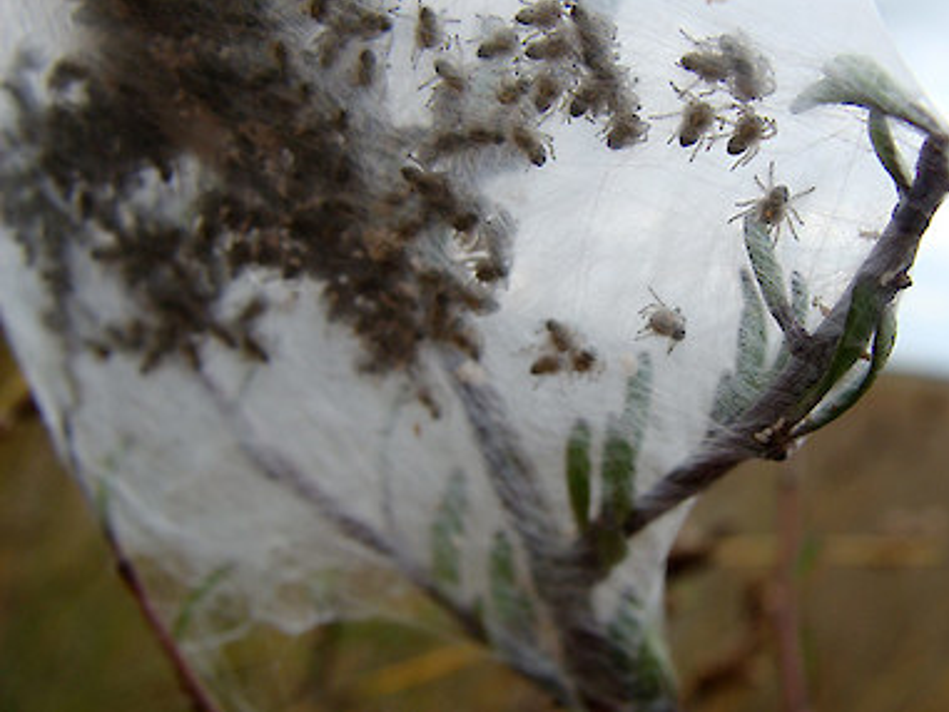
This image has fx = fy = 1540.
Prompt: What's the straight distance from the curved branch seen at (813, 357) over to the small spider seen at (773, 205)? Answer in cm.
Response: The direct distance between the curved branch seen at (813, 357) and the small spider seen at (773, 205) works out to 1.0 cm.

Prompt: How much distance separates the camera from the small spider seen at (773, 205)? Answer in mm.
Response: The small spider seen at (773, 205) is at a depth of 93 mm.

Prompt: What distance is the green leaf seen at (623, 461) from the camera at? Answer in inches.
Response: The distance between the lens and the green leaf seen at (623, 461) is 3.8 in.

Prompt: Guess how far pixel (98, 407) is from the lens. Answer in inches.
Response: Pixel (98, 407) sits 4.9 in from the camera.

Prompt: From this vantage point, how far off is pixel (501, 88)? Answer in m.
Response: Relative to the camera, pixel (501, 88) sits at a depth of 0.094 m.

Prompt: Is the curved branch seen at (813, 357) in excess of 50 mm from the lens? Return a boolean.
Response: True

